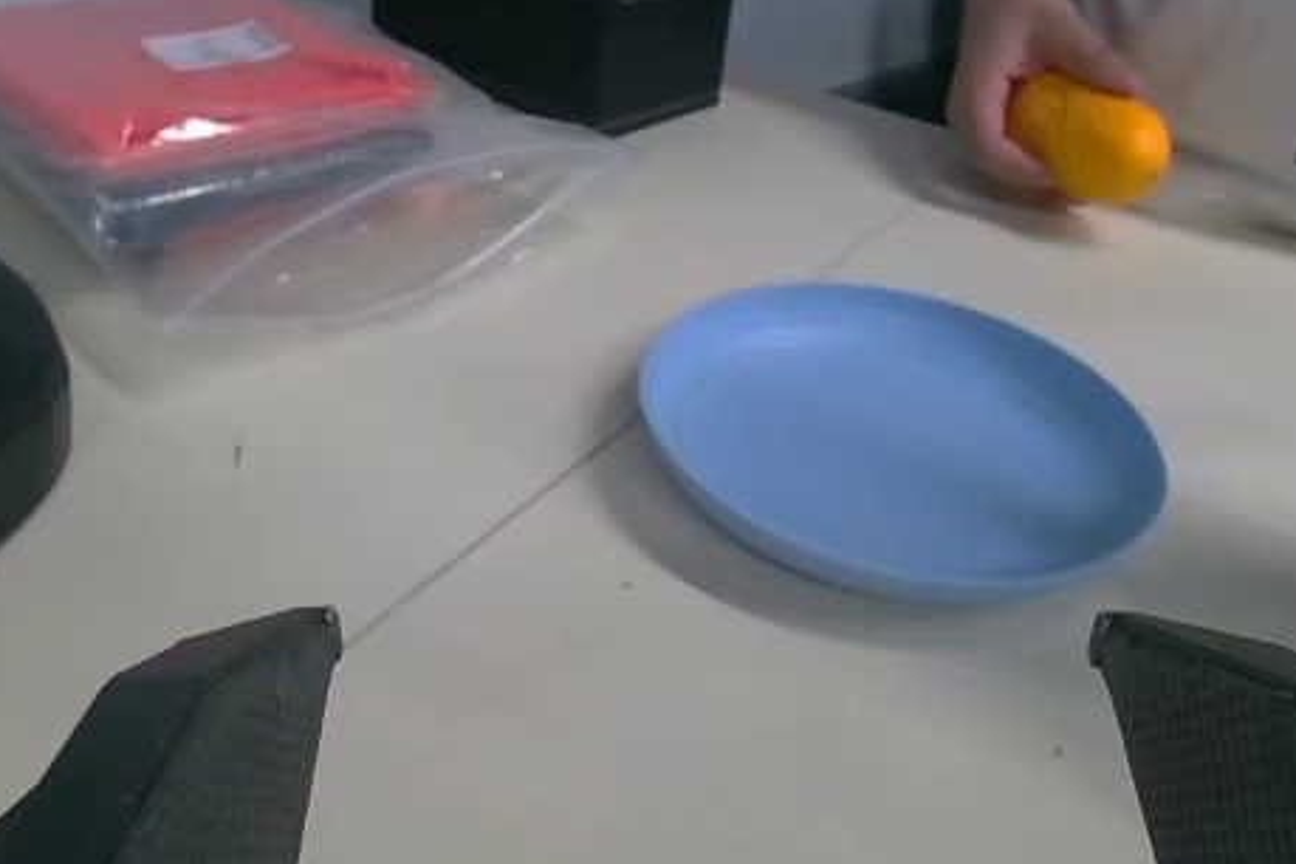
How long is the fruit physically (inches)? approximately 3.5 in
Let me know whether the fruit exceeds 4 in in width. no
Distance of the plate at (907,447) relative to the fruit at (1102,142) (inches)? approximately 10.6 in
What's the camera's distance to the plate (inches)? approximately 16.3 in
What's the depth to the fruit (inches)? approximately 22.2 in
